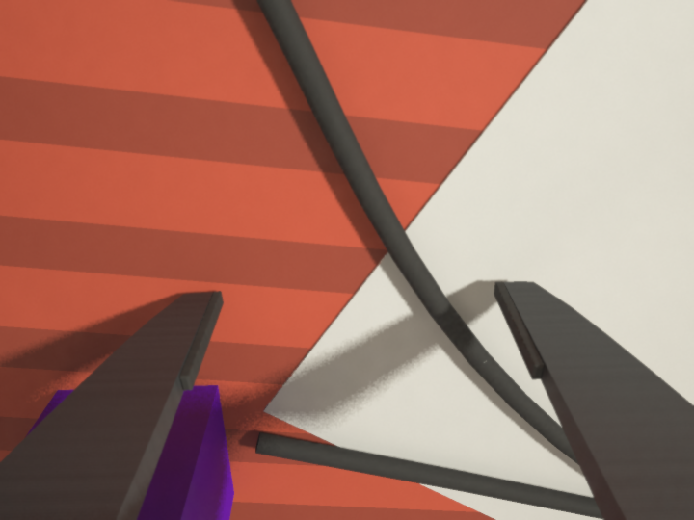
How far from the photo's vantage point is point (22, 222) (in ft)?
0.424

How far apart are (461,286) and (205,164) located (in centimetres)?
7.5

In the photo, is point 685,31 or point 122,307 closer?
point 685,31

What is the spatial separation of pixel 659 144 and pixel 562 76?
3.2 centimetres

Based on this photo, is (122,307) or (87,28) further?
(122,307)

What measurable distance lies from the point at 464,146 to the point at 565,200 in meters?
0.031

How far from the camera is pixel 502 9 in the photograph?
0.112 metres

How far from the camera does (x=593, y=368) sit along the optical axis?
106mm

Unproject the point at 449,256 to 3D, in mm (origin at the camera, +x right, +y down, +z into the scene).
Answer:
(28, -1, 138)

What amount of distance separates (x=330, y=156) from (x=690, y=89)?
0.087 m

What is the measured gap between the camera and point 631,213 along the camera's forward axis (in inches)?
5.28

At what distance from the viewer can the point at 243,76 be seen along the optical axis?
0.116m

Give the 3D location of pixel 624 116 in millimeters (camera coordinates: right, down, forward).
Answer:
(67, -35, 123)

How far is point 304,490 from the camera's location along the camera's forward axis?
0.177 meters

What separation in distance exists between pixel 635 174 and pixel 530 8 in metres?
0.050

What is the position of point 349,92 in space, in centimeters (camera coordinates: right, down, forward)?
(0.1, -3.9, 11.8)

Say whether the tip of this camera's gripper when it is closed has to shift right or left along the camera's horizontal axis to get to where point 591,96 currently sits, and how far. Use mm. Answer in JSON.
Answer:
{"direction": "right", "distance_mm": 55}

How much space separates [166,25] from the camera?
11.0cm

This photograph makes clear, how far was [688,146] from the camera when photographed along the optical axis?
0.415 ft

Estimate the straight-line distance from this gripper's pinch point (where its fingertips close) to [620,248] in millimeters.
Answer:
73

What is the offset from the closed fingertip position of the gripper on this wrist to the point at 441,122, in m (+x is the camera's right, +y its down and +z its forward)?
(0.020, -0.042, -0.016)

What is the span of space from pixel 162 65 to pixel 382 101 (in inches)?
1.98

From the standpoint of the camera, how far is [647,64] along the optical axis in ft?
0.385
